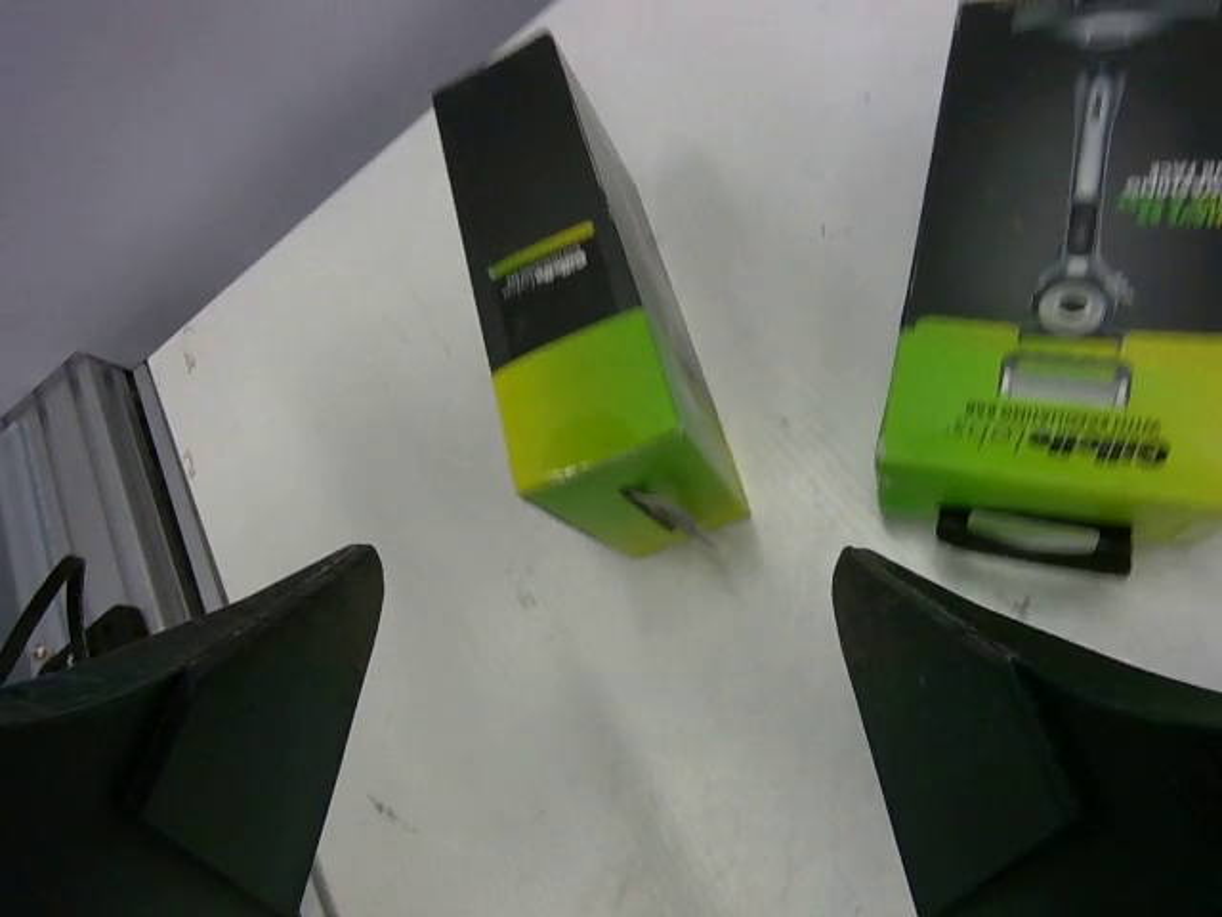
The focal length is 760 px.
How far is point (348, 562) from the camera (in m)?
0.13
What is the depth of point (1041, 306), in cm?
22.9
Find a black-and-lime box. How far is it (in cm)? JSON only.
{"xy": [608, 419], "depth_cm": 22.1}
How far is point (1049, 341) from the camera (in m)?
0.23
